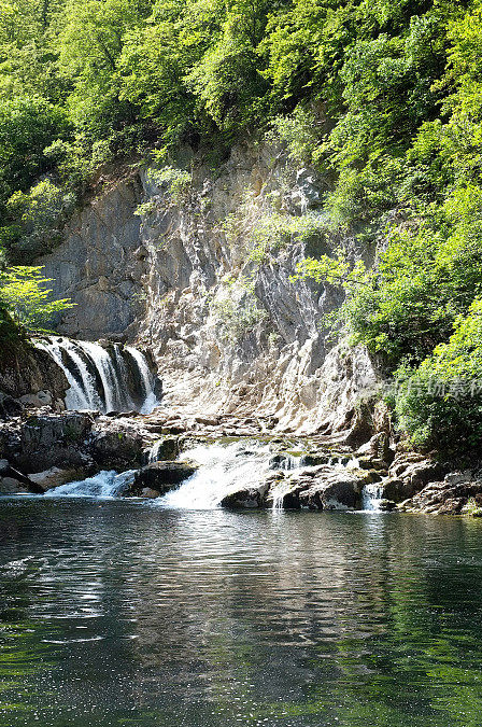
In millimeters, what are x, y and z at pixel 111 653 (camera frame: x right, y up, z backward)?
(-955, -2131, -4862)

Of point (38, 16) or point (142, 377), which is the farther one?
point (38, 16)

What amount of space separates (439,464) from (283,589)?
10.7 meters

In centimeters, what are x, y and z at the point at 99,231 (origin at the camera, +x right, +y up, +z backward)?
(-771, 720, -3680)

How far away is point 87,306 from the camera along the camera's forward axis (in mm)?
35839

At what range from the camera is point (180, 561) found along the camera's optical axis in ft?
29.2

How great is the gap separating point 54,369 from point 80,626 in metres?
22.9

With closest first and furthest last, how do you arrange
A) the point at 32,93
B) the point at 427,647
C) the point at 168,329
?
the point at 427,647 → the point at 168,329 → the point at 32,93

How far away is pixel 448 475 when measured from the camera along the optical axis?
16.6 m

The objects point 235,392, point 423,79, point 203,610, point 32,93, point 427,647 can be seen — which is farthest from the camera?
point 32,93

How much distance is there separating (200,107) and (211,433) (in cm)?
1755

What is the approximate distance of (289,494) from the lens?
666 inches

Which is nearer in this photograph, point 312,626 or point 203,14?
point 312,626

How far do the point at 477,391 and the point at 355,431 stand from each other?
16.3 ft

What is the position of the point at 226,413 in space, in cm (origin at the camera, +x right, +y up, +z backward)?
(-61, -207, -2791)

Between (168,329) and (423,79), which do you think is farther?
(168,329)

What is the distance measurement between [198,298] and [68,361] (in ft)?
23.7

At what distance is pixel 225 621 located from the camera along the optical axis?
5788mm

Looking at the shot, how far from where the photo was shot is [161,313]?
33.9 meters

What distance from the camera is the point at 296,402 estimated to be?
24.9 metres

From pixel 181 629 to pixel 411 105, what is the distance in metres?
20.0

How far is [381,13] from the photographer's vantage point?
21923 mm

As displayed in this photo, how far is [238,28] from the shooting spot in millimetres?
29442
